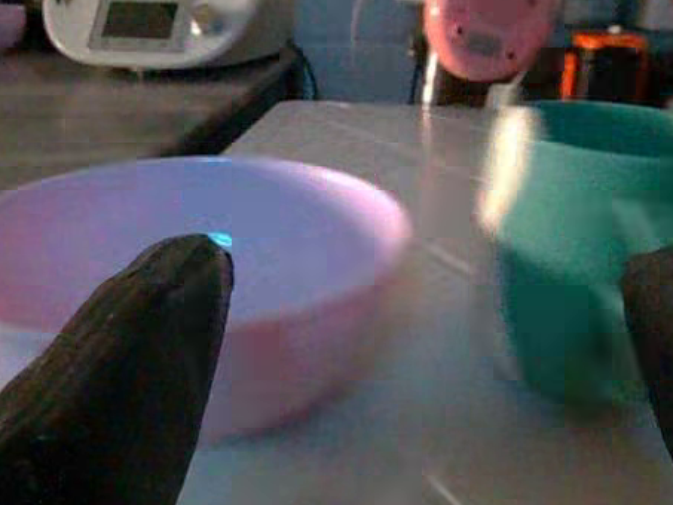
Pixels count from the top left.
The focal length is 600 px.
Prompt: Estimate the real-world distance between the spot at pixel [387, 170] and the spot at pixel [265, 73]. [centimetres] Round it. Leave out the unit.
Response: 38

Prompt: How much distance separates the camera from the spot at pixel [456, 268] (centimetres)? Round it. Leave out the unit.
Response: 32

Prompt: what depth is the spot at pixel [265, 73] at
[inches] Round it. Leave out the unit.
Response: 31

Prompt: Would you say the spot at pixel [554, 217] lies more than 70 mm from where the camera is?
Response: Yep.

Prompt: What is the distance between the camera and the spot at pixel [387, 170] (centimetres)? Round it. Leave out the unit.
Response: 49

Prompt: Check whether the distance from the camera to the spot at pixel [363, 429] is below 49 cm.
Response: Yep.

